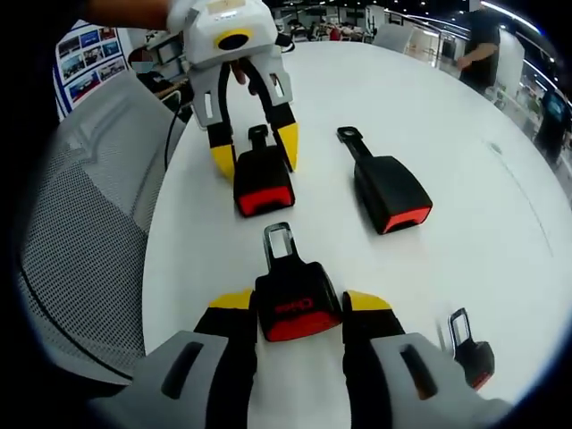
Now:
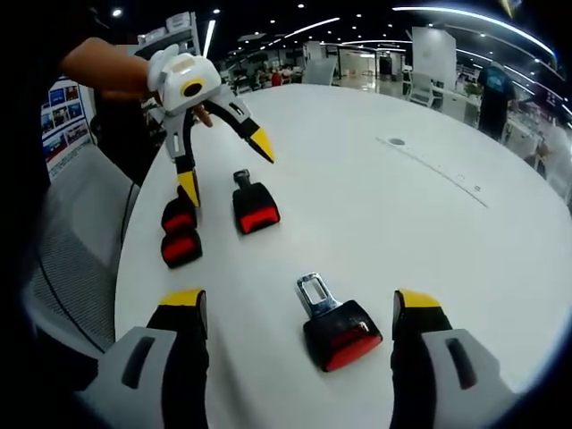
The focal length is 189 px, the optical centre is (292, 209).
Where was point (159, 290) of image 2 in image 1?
hidden
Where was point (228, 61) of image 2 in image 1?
[284, 10]
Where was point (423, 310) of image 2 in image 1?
on the gripper
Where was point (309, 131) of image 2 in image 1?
[409, 102]
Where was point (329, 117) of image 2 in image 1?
[421, 91]
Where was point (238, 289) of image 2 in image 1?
hidden
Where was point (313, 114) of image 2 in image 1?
[403, 82]
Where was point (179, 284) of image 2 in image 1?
hidden
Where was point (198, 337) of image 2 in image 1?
on the gripper
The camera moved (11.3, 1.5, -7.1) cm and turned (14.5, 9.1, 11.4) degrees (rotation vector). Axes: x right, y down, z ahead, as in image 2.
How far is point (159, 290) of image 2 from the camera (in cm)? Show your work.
Match in image 1: hidden, so can't triangulate
Estimated depth: about 17.3 cm
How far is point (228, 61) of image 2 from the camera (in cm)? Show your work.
Match in image 1: (284, 10)
Lens distortion: too large to triangulate
Estimated depth: about 429.9 cm
